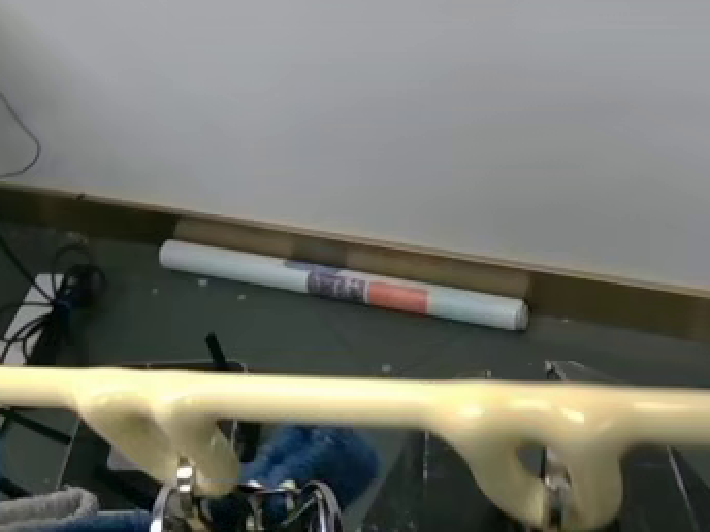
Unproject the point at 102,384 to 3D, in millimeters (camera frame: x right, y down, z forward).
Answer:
(-24, 11, 79)

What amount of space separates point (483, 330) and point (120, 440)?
108.4 cm

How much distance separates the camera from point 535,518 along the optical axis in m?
0.069

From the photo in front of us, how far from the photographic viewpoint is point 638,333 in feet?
3.581

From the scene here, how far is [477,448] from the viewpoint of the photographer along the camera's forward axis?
0.227 ft

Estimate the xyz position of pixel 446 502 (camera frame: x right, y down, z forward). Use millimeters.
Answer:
(8, 21, 69)

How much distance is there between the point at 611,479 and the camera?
0.220 feet

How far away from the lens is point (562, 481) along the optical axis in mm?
69

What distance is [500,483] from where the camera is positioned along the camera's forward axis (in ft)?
0.227

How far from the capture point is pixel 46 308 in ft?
4.102

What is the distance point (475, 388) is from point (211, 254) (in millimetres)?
1236

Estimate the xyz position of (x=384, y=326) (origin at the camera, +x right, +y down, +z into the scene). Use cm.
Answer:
(4.6, 8.9, 117.8)

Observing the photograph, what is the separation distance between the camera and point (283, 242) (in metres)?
1.266

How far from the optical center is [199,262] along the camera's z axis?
50.62 inches
